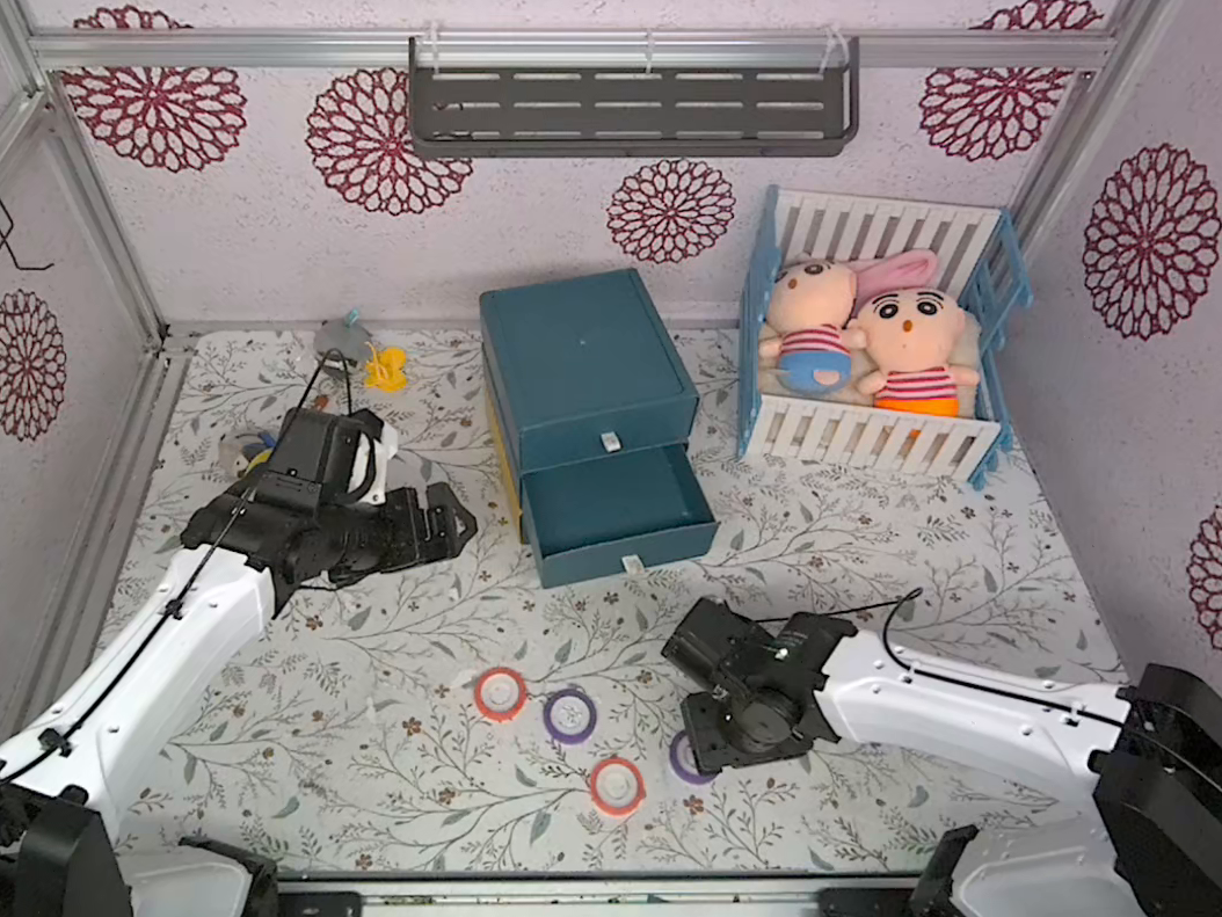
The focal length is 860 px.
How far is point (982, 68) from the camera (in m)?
1.002
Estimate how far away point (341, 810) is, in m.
0.831
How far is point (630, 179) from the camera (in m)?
1.118
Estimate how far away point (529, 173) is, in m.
1.100
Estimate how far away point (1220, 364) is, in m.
0.843
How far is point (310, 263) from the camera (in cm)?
120.4
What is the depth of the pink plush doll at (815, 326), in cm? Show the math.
Edge pixels: (815, 257), (815, 395)
True size ≈ 17.6 cm
Size in the image = 395 − 257 = 138 px
Depth = focal length × true size / size in the image = 860 × 17.6 / 138 = 109.7 cm
